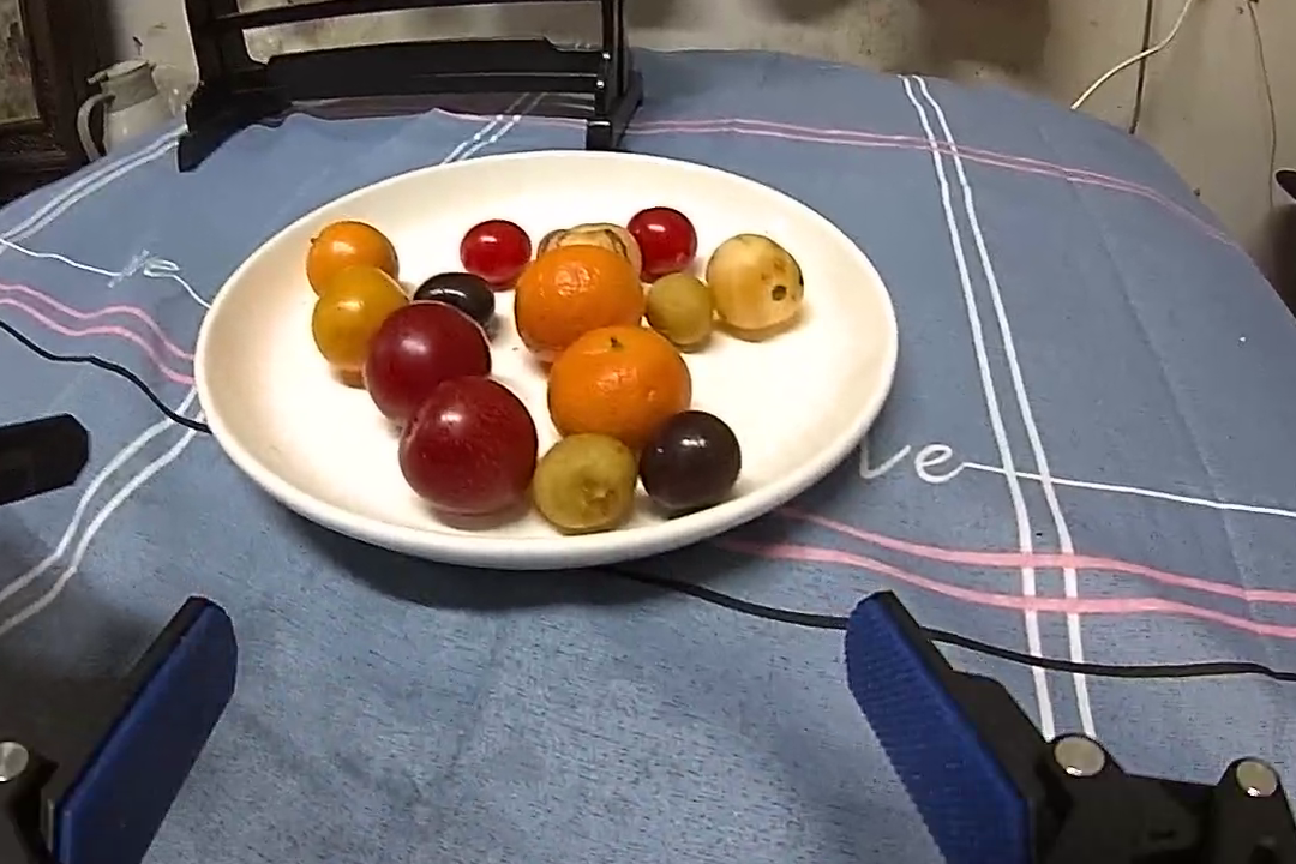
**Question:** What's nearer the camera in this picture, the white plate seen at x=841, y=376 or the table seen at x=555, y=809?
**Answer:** the table

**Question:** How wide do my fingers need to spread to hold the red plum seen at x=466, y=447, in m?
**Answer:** 0.04 m

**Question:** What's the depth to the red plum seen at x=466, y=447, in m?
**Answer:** 0.19 m

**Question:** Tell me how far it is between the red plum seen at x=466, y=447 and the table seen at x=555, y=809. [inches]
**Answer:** 4 in

